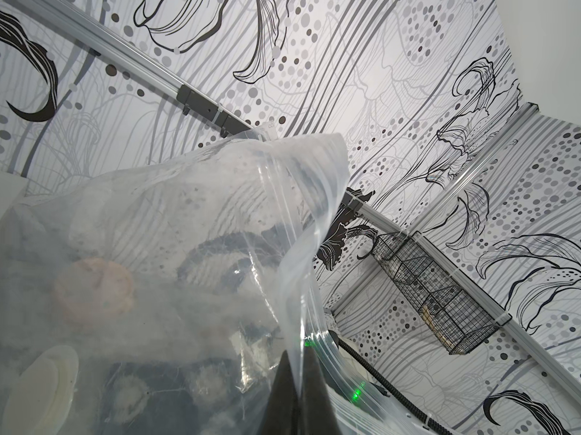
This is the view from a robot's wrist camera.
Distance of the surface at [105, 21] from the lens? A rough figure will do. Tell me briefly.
365 mm, roughly.
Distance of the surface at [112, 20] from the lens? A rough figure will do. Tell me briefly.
367 mm, roughly.
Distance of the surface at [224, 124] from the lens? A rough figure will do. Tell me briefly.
465 mm, roughly.
